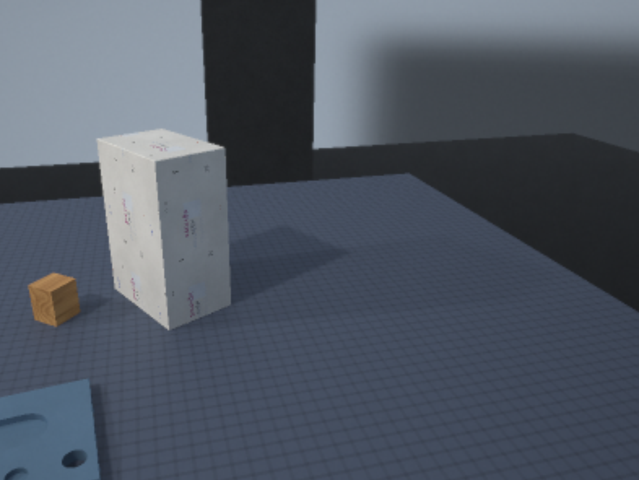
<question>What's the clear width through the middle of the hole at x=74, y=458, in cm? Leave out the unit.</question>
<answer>2</answer>
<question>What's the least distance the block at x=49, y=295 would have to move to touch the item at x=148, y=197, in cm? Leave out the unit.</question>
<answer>5</answer>
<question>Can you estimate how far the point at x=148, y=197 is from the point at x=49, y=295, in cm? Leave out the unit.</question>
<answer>15</answer>
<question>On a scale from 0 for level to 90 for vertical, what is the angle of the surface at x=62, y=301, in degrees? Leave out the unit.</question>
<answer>90</answer>
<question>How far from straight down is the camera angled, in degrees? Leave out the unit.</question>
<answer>67</answer>
